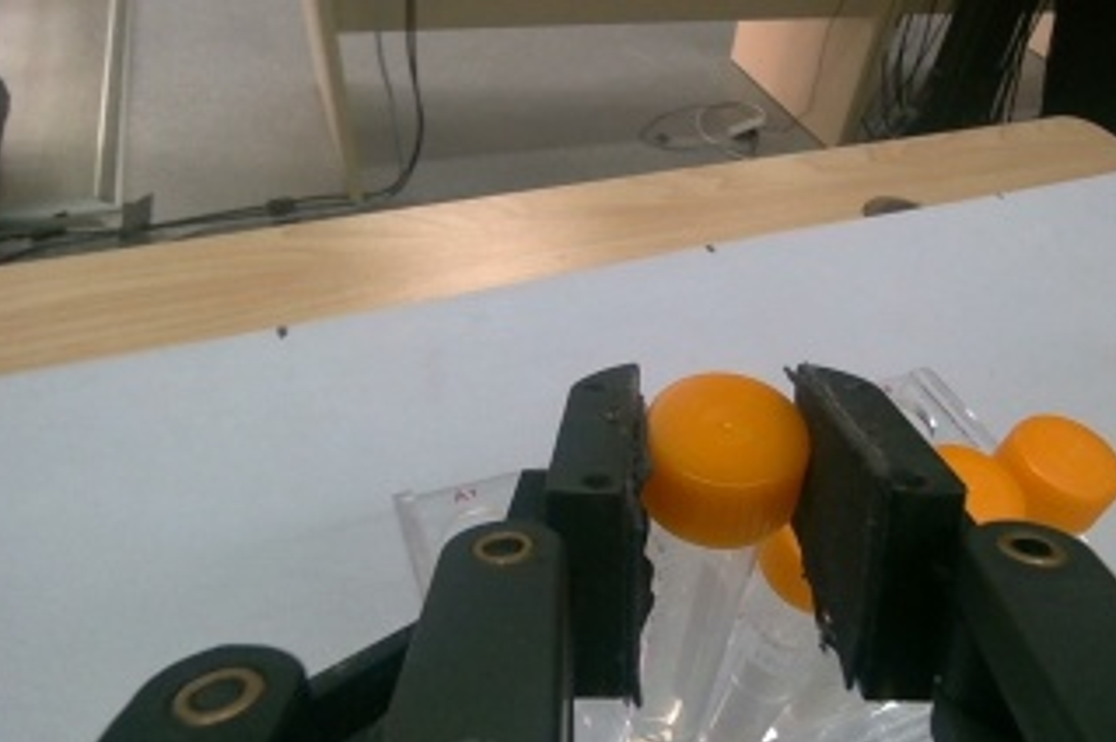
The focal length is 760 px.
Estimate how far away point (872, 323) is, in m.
0.354
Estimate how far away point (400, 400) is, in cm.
29.0
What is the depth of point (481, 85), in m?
1.943
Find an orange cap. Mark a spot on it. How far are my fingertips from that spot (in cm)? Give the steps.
Where the fingertips would meet: pixel (706, 433), depth ≈ 11.2 cm
Orange cap: pixel (1054, 453), depth ≈ 13.7 cm
Ahead = object depth - fingertip depth = 13.7 - 11.2 = 2.5 cm
Right of the fingertips ≈ 6.5 cm
Down from the fingertips ≈ 0.4 cm
Straight-line distance = √(ahead² + right² + down²) = √(2.5² + 6.5² + 0.4²) = 7.0 cm
